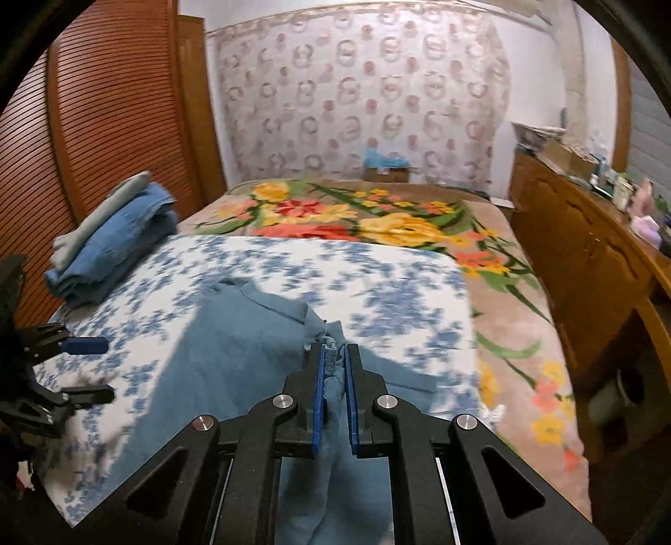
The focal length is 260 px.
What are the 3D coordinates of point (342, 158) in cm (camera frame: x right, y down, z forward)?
(10.0, -97.9, 181.1)

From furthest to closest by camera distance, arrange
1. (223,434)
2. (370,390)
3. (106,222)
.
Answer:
(106,222) > (370,390) > (223,434)

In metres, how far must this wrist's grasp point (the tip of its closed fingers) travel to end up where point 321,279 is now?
0.18

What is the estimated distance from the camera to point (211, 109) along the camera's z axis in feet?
5.34

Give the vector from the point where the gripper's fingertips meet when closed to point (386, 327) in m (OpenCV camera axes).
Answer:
(0.053, -0.002, 0.117)

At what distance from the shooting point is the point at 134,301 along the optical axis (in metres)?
0.30

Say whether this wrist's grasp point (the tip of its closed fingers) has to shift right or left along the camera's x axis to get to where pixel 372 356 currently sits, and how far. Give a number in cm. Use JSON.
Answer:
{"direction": "right", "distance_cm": 3.5}

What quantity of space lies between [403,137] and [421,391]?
1.88 metres

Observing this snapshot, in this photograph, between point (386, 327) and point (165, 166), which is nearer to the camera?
point (386, 327)

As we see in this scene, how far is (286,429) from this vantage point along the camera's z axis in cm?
7.0

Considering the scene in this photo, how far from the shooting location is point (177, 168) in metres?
1.02

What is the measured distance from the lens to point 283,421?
0.07m

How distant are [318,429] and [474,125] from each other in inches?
79.70

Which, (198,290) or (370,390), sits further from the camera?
(198,290)

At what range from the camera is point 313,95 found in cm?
154.1

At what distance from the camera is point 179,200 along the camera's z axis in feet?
3.59

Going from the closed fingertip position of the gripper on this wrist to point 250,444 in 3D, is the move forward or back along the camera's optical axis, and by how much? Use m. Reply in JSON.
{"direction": "back", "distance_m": 0.069}

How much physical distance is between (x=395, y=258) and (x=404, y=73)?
1.77m

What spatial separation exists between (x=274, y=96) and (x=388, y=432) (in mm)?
2185

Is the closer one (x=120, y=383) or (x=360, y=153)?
(x=120, y=383)

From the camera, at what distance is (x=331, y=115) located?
1616 millimetres

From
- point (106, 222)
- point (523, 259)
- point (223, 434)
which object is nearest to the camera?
point (223, 434)

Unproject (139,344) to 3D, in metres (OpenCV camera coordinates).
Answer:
(-0.218, 0.061, 0.244)

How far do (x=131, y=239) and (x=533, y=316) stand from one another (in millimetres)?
860

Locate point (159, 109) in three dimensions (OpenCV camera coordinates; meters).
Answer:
(-0.755, -0.806, 0.797)

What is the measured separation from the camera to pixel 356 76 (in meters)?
1.39

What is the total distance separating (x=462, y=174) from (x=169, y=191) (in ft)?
6.02
